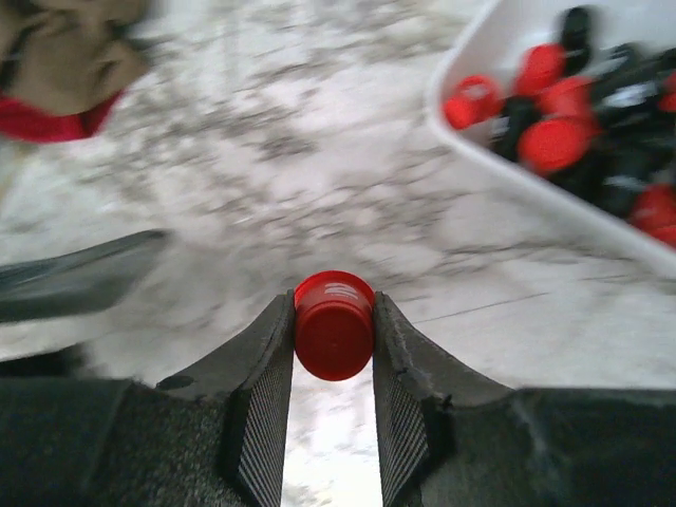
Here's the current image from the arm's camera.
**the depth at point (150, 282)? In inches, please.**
The camera is 17.7 in from point (150, 282).

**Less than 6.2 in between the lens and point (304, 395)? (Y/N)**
N

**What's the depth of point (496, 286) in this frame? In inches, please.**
It's roughly 12.5 in from the lens.

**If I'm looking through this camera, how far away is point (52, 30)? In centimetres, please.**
It's roughly 52.0 cm from the lens.

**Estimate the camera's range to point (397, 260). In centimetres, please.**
Roughly 35.3 cm from the viewpoint.

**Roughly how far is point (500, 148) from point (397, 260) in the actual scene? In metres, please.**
0.119 m

